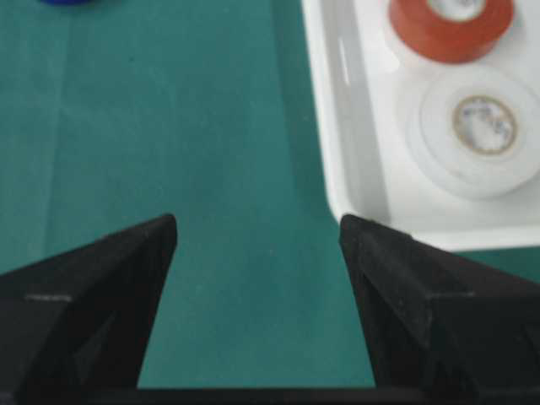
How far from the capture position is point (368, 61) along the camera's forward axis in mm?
332

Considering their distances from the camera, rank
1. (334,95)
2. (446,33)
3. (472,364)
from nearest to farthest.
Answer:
(472,364) → (334,95) → (446,33)

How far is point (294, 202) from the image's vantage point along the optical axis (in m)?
0.301

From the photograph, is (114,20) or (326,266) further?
(114,20)

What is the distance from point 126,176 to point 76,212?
0.032 metres

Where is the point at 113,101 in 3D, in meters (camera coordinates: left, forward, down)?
(0.089, 0.316, -0.063)

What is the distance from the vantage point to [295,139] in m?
0.314

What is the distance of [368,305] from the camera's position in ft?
0.425

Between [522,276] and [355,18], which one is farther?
[355,18]

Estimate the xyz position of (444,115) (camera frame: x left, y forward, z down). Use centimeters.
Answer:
(-9.7, 30.0, -5.3)

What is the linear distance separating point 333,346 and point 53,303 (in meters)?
0.207

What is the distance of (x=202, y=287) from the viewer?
0.928ft

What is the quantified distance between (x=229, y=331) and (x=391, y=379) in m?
0.169

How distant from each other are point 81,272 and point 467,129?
0.265 metres

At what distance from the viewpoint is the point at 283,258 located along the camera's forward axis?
290 millimetres

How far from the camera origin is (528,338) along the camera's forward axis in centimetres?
7.8

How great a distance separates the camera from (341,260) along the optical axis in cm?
29.1

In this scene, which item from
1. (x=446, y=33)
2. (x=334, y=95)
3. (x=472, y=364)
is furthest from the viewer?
(x=446, y=33)

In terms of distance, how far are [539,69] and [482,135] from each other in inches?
2.64

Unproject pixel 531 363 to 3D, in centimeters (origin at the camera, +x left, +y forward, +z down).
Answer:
(-3.7, 7.7, 2.1)

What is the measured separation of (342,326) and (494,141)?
137 millimetres

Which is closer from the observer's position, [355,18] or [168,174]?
[168,174]

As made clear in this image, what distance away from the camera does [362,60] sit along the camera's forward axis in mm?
332
